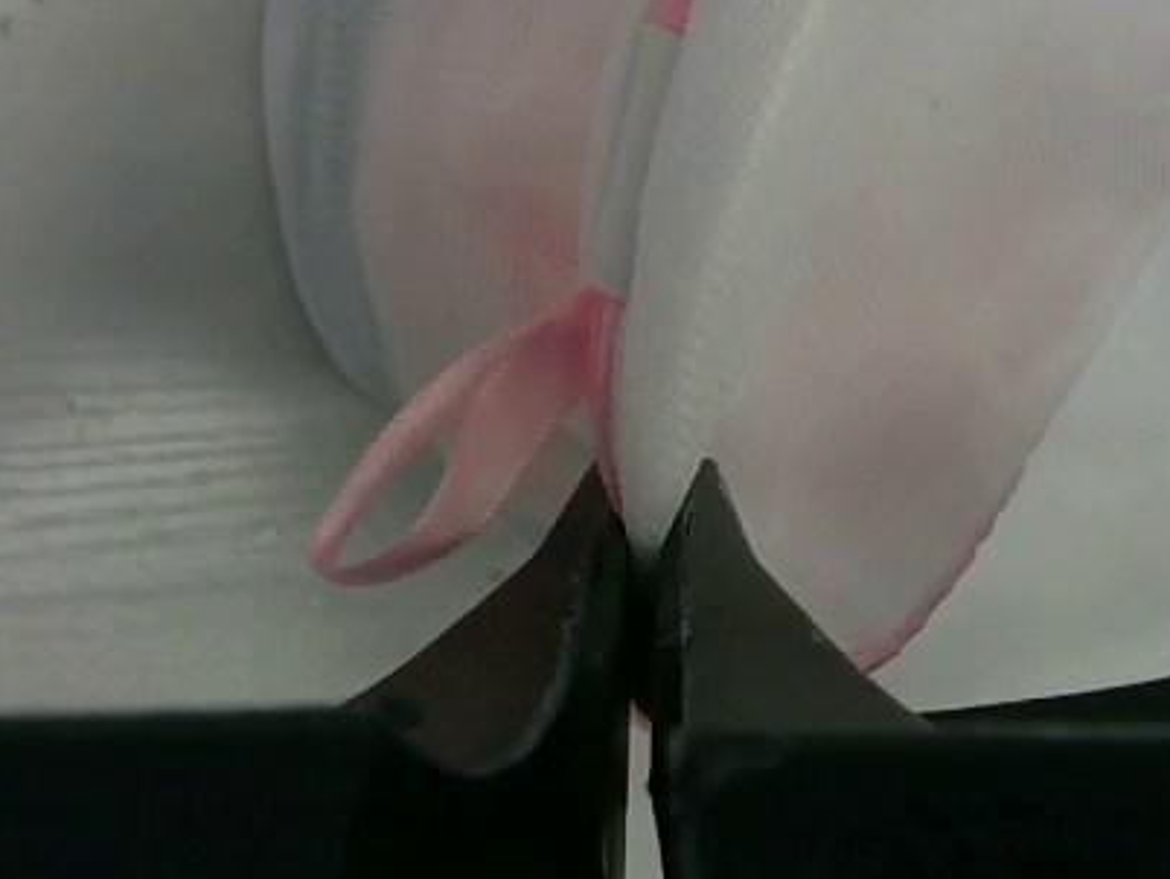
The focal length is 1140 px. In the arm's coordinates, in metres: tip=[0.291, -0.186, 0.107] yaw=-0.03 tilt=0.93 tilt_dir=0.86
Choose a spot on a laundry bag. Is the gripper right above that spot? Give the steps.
Laundry bag: pixel (766, 1)
Spot straight below the gripper: (359, 347)
Offset right in the picture ~ -0.009 m (as if seen from straight overhead; perspective puts the point's pixel right of the landing spot)
Offset up in the picture ~ 0.059 m
Picture right, in the arm's axes = (cos(yaw), sin(yaw)) = (cos(-0.03), sin(-0.03)) = (1.000, -0.030)
Picture up, in the arm's axes = (-sin(yaw), cos(yaw)) = (0.030, 1.000)
Move = offset right * picture right + offset up * picture up = -0.009 * (1.000, -0.030) + 0.059 * (0.030, 1.000) = (-0.007, 0.059) m
Goal = tip + move = (0.291, -0.186) + (-0.007, 0.059) = (0.284, -0.127) m
Length of the move = sqrt((-0.007)**2 + 0.059**2) = 0.059 m
Lined up (within 0.02 m)? 0.059 >= 0.02, so no
